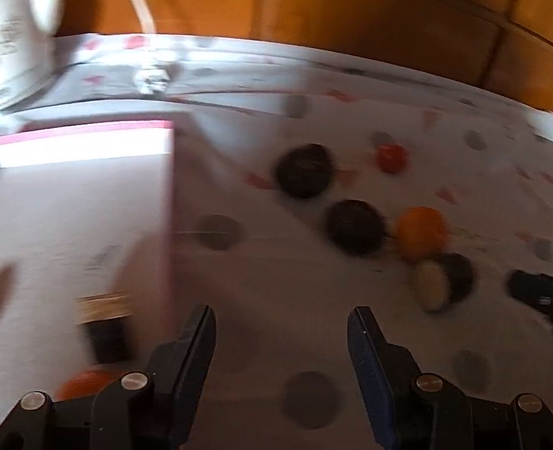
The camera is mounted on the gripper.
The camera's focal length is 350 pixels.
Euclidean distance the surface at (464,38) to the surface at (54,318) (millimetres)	618
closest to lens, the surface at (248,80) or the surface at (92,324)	surface at (92,324)
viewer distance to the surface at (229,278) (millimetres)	203
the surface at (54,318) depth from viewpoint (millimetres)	163
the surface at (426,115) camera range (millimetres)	371
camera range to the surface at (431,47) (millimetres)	461
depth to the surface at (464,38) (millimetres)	447
